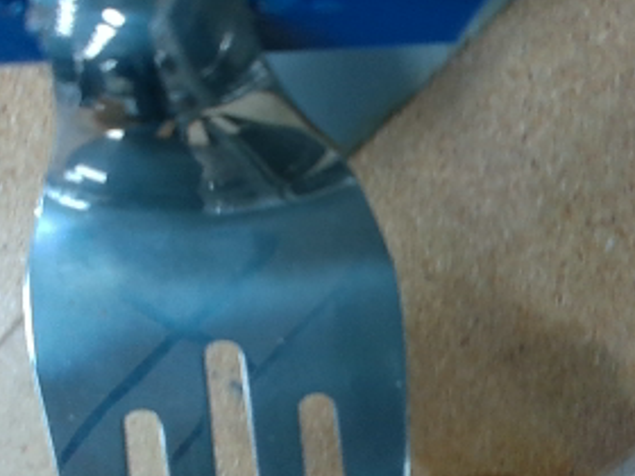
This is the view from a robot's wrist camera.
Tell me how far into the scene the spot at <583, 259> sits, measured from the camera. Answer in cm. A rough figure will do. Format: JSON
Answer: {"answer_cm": 18}
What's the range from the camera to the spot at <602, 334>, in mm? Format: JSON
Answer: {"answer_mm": 185}
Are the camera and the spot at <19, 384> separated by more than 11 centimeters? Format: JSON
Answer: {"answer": true}
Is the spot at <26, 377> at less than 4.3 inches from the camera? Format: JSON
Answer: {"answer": false}
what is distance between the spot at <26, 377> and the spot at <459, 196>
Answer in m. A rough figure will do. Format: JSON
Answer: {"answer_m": 0.14}
